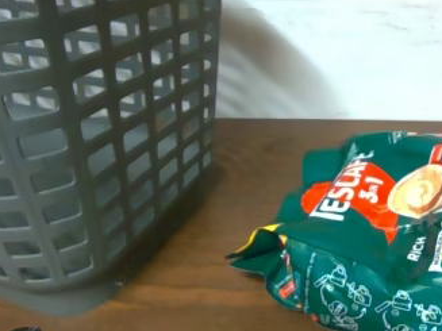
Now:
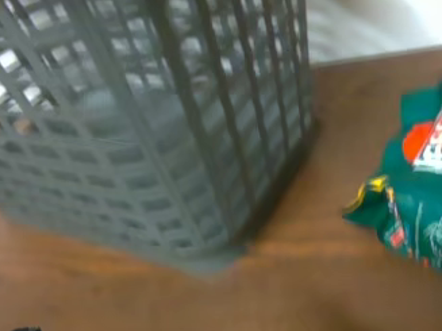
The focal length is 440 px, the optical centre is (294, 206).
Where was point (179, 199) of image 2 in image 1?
[38, 217]
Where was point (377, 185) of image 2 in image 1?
[271, 231]
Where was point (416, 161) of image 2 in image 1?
[314, 213]
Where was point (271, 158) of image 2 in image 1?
[159, 190]
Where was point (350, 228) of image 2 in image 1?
[238, 278]
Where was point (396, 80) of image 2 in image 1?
[302, 142]
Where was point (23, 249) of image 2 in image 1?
out of view
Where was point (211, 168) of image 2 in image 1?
[85, 184]
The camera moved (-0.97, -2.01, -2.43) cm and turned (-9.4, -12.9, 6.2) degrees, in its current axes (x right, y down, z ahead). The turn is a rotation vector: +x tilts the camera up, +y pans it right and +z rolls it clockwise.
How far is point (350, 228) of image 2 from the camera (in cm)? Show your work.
Same point in image 1: (238, 278)
Lens distortion: small
Without the rotation = (238, 278) rotated by (9.4, 12.9, -6.2) degrees = (342, 205)
Parallax in y = 205 − 228 = -23 px
Pixels from centre = 205 − 206 = -1 px
Depth = (focal length × move down − pixels from centre × move ahead) / parallax = (440 × (-2.01) − (-1) × (-2.43)) / (-23) = (-884.4 − 2.43) / (-23) = -886.83 / (-23) = 38.6 cm
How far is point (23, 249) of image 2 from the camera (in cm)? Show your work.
Same point in image 1: out of view, so can't triangulate
Depth by eye ≈ 45.0 cm
